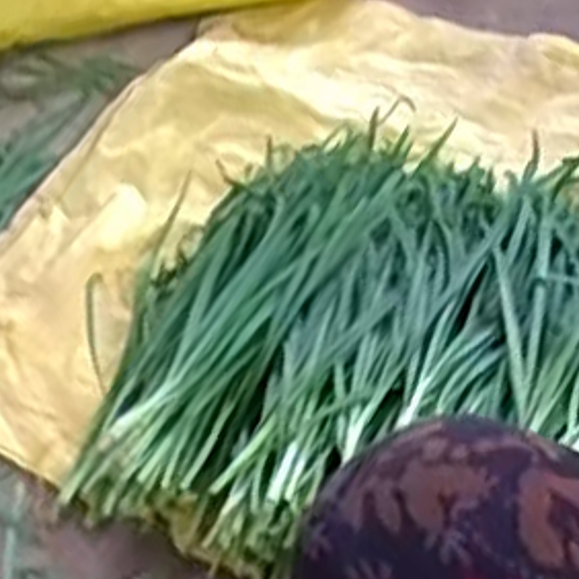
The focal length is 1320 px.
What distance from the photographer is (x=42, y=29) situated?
1191 mm

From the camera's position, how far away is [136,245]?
1.03 meters

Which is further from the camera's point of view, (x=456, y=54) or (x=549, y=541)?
(x=456, y=54)

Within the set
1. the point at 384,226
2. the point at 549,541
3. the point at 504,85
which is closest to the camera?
the point at 549,541

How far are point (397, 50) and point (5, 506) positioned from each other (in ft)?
1.77

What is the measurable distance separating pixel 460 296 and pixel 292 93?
362 mm

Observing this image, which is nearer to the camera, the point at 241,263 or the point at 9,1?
the point at 241,263

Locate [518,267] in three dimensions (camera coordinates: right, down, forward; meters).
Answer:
(0.148, -0.014, 0.848)

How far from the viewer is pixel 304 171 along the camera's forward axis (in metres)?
1.01

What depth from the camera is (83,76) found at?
3.954 feet

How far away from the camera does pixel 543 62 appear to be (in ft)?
3.69

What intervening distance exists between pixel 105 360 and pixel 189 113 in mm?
270

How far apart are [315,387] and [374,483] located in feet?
1.35

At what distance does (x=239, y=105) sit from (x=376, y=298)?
299mm

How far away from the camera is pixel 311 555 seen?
1.356ft

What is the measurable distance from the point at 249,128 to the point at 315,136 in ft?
0.19

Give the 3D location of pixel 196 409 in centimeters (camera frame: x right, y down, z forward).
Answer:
(-6.0, 7.8, 87.2)

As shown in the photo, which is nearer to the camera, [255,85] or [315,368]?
[315,368]

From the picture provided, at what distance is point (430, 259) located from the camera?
35.24 inches

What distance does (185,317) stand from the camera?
91.8 centimetres

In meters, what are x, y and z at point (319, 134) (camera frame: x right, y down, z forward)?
(0.025, -0.128, 1.087)

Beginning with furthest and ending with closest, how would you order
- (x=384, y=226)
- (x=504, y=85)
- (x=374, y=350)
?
(x=504, y=85)
(x=384, y=226)
(x=374, y=350)

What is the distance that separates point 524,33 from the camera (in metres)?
1.18
